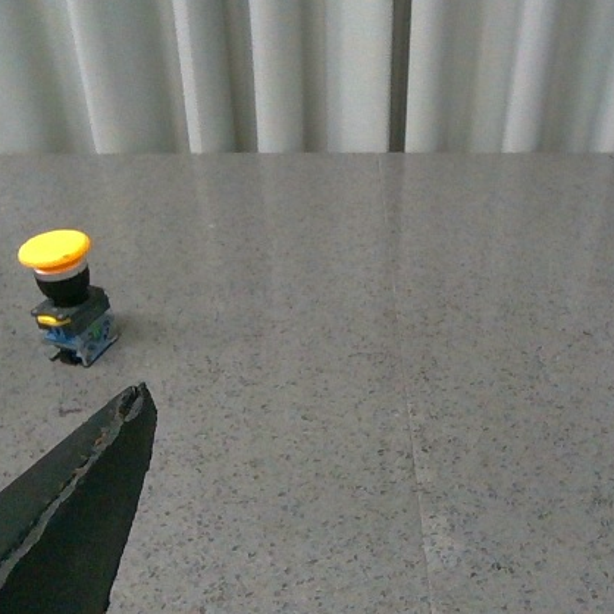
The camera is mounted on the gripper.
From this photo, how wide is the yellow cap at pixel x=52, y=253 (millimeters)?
Approx. 38 millimeters.
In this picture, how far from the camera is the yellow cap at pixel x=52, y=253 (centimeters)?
Approx. 32.3 centimeters.
